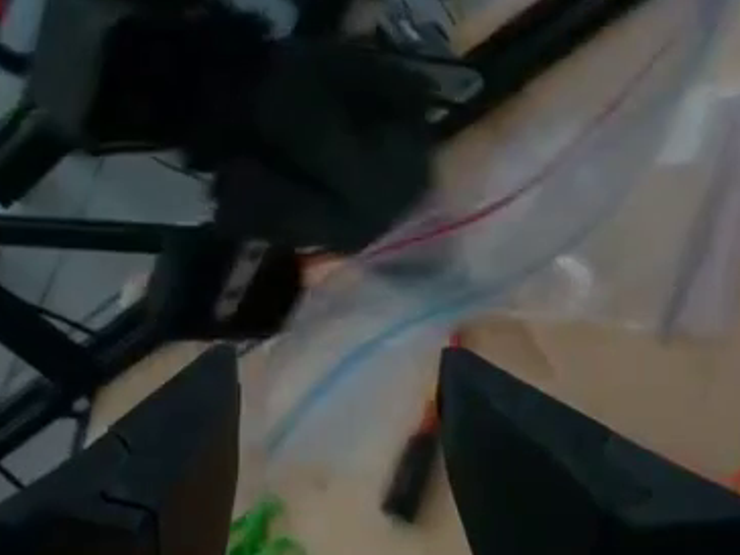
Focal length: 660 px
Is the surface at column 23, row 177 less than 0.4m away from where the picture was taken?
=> nope
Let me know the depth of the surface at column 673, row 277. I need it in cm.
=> I'd say 31.9cm.
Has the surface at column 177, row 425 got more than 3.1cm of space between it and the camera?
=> yep
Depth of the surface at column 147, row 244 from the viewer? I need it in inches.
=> 21.1in.
